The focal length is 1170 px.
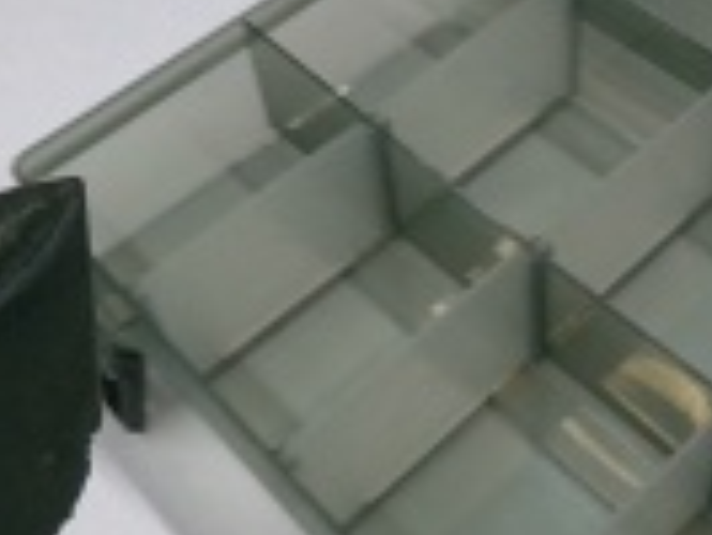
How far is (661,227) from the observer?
0.864 feet

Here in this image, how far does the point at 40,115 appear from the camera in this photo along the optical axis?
0.32m

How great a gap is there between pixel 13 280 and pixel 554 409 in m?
0.18

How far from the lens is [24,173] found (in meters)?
0.25

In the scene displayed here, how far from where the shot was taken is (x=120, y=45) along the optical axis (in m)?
0.34

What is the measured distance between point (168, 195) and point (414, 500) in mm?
94

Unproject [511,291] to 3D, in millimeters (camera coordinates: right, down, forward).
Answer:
(31, 5, 228)

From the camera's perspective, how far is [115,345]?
0.792 feet

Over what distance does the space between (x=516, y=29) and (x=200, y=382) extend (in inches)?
4.43

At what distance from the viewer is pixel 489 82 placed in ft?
0.90

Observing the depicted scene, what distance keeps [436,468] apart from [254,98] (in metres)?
0.10

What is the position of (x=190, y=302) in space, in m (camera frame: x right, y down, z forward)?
(-0.034, 0.007, 0.246)

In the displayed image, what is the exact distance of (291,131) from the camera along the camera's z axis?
0.945 feet

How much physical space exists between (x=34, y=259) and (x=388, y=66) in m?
0.22

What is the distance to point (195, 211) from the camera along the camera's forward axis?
286 mm

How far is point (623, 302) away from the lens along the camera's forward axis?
0.26 m

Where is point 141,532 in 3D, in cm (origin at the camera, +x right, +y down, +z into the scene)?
(-4.4, 5.4, 24.8)
